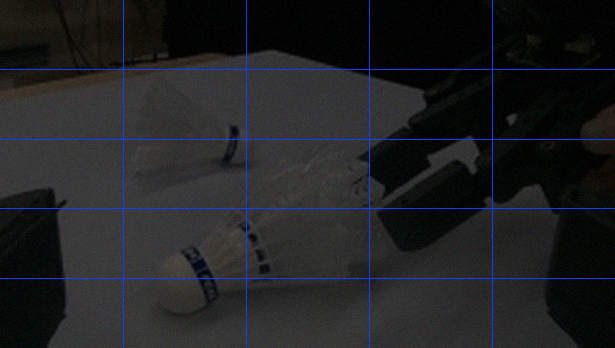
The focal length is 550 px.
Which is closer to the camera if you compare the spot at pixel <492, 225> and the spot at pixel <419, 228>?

the spot at pixel <419, 228>

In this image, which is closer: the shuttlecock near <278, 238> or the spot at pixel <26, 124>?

the shuttlecock near <278, 238>

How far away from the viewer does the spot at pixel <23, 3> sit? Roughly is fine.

1398 millimetres

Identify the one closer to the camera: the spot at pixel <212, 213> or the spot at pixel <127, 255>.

the spot at pixel <127, 255>

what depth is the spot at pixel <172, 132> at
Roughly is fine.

332 millimetres

